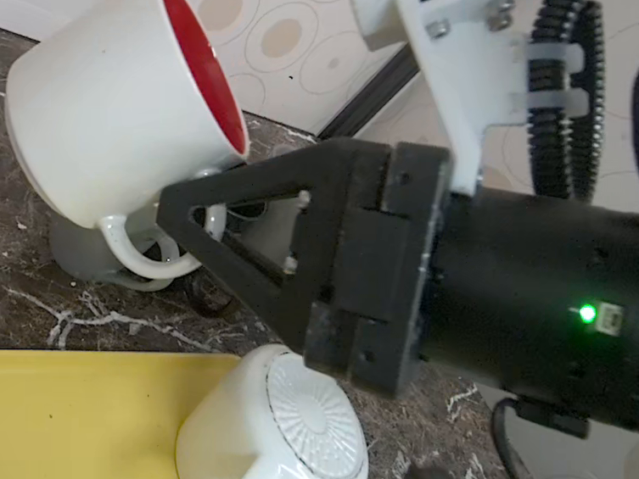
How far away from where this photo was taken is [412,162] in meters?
0.167

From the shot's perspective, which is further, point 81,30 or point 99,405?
point 99,405

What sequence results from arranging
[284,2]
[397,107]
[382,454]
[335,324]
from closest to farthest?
[335,324] → [382,454] → [284,2] → [397,107]

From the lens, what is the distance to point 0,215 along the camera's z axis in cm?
37.3

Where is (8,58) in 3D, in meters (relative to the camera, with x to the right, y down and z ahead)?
(-0.295, -0.163, 0.481)

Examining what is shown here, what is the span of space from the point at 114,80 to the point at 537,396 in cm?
16.1

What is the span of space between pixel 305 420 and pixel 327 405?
0.088 ft

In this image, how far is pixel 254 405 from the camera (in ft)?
1.087

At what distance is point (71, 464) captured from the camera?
12.35 inches

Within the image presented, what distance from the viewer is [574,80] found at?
0.713ft

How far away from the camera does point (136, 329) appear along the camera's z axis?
413 millimetres

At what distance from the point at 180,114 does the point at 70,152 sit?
0.046 meters

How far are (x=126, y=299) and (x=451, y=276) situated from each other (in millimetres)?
301

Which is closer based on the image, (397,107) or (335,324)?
(335,324)

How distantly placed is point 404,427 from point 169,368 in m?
0.269

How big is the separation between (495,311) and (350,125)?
31.13 inches

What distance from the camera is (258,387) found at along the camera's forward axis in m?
0.339

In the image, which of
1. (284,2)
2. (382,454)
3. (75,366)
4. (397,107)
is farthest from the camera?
(397,107)

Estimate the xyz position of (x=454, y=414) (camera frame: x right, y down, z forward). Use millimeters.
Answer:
(121, 164, 678)

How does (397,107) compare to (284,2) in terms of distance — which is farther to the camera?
(397,107)

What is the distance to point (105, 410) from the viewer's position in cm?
35.1

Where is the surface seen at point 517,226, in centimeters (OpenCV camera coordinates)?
(5.1, -0.4, 18.7)

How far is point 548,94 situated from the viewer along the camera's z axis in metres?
0.204
